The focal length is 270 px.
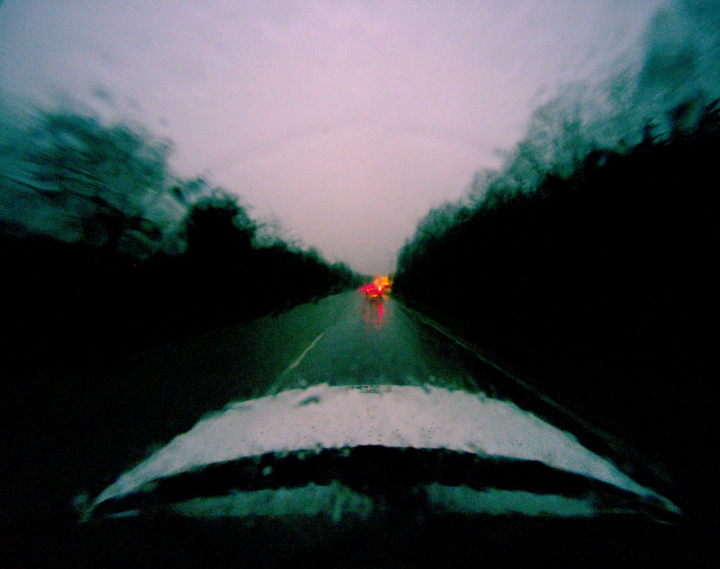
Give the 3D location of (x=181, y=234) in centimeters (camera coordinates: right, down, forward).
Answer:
(-1114, -288, 1638)

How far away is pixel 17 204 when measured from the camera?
8.08m

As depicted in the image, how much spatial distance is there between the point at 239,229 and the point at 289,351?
17.1 metres

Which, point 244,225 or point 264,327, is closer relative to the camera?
point 264,327

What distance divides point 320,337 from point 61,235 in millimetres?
10392

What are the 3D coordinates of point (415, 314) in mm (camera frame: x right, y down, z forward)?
(2594, 1592, 13776)

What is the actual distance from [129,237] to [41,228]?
4.36 meters

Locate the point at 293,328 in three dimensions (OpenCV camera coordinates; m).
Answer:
(-2.53, 1.59, 9.47)

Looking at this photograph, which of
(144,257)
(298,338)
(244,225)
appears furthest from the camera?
(244,225)

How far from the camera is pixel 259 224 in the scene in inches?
1061

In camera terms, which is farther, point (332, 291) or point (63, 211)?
point (332, 291)

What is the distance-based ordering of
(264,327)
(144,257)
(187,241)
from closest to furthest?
(264,327)
(144,257)
(187,241)

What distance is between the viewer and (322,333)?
842 centimetres

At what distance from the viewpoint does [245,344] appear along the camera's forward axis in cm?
706

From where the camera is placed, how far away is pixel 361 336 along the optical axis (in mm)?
7698

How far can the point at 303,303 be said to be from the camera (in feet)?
75.2

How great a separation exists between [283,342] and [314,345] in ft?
2.72

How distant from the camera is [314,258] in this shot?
55726 millimetres

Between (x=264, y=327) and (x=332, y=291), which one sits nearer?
(x=264, y=327)

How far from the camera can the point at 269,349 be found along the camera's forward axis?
6.50 meters

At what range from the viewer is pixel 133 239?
11936mm

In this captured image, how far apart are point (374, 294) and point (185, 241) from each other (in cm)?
1532

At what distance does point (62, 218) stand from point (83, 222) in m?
0.58
